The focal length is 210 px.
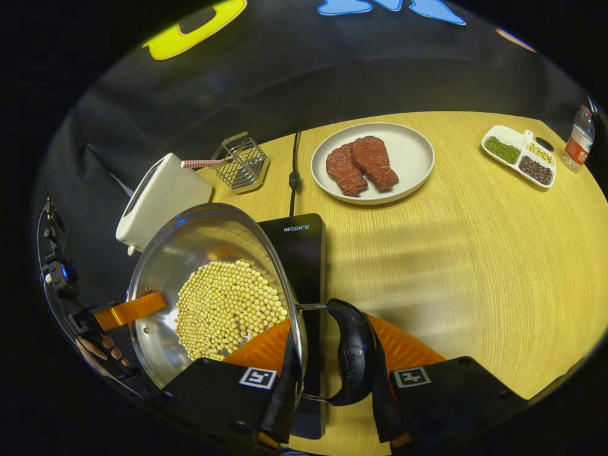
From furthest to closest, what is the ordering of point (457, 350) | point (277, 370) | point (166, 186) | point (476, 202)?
point (166, 186) → point (476, 202) → point (457, 350) → point (277, 370)

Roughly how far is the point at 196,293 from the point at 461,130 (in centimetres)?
57.0

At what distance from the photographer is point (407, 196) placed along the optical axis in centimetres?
26.0

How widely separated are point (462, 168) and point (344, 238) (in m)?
0.24

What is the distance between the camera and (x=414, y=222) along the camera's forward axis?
237mm

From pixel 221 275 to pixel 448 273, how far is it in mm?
266

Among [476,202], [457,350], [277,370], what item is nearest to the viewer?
[277,370]

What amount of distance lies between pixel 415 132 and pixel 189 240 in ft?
1.31

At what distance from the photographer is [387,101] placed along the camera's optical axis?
362mm

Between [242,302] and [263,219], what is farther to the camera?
[263,219]

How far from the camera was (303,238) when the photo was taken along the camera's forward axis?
228 mm

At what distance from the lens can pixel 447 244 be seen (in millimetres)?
202

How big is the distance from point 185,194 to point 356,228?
13.88 inches

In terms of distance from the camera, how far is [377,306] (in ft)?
0.67

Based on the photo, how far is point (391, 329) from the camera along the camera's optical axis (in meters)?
0.10

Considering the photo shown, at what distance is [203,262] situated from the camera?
0.24 m

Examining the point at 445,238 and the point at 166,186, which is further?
the point at 166,186

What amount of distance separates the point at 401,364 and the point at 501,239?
0.23 metres

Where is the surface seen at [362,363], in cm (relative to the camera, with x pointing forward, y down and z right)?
(7.5, 7.4, 2.5)

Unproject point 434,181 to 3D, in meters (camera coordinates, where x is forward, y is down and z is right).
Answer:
(0.253, -0.082, 0.193)

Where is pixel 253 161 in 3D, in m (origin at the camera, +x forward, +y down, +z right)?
(0.401, -0.159, -0.111)

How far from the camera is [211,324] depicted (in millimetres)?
191

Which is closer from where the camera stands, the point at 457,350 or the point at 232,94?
the point at 457,350
